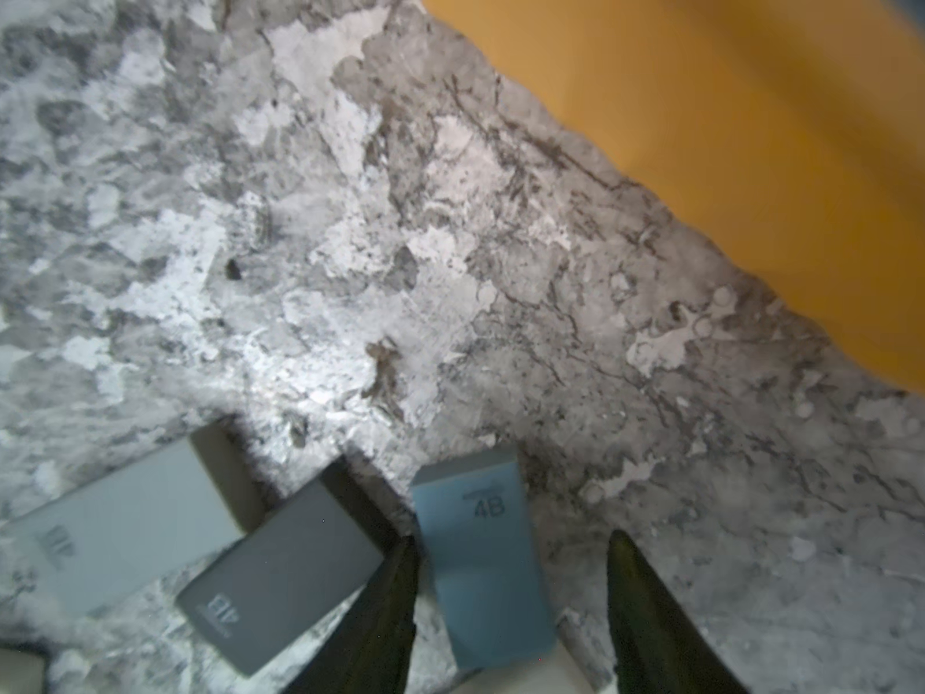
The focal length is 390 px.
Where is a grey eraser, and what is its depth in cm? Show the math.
Pixel: (123, 517)
Opposite edges: (115, 470), (166, 574)
Apparent size = √((166 − 115)² + (574 − 470)²) = 116 px
Real size ≈ 2.4 cm
Distance from the camera = focal length × real size / apparent size = 390 × 2.4 / 116 = 8.1 cm
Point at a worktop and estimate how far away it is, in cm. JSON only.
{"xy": [753, 540], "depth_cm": 10.0}
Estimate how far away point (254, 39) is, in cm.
8.4
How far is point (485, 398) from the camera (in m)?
0.094
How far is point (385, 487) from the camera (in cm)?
9.6
